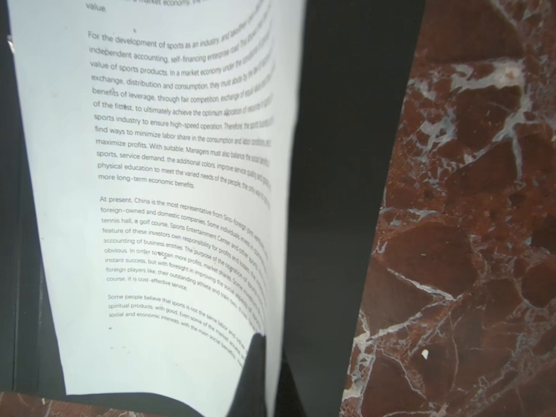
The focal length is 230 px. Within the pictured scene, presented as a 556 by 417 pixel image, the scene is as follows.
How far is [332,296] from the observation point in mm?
179

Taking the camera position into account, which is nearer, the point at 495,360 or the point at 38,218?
the point at 38,218

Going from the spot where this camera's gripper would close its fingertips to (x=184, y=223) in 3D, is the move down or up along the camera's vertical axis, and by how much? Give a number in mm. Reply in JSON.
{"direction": "up", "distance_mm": 41}

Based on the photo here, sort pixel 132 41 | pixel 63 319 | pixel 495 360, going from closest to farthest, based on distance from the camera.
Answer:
pixel 132 41 < pixel 63 319 < pixel 495 360

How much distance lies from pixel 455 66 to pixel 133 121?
0.217m

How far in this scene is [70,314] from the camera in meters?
0.163

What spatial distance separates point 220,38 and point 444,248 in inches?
8.08

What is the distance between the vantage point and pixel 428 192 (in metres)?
0.177

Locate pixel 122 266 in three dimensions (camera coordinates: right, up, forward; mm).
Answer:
(-111, -38, 160)

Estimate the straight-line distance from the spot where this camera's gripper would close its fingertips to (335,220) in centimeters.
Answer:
10.2

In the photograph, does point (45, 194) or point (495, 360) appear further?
point (495, 360)

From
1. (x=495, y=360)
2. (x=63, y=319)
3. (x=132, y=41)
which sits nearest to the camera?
(x=132, y=41)

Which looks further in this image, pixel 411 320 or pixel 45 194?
pixel 411 320

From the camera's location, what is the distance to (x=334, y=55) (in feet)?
0.525

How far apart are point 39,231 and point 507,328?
1.165 ft

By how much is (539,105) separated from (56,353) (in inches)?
15.23

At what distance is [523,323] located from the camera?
195mm

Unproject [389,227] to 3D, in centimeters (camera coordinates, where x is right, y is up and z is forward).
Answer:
(8.1, -1.3, 17.8)

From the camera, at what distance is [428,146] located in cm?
17.3

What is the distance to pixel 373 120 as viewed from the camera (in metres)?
0.167

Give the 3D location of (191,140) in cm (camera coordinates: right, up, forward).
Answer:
(-5.6, 4.1, 14.9)

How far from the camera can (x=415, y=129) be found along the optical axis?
171 millimetres

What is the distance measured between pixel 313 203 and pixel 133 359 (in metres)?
0.173

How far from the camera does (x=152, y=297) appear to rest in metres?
0.164

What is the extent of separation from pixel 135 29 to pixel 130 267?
145 millimetres

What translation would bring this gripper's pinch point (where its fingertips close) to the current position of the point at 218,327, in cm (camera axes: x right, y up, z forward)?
(-3.6, -3.0, 7.4)

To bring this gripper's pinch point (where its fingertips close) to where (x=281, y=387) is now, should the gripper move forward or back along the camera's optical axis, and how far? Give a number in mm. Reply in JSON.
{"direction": "back", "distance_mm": 28}
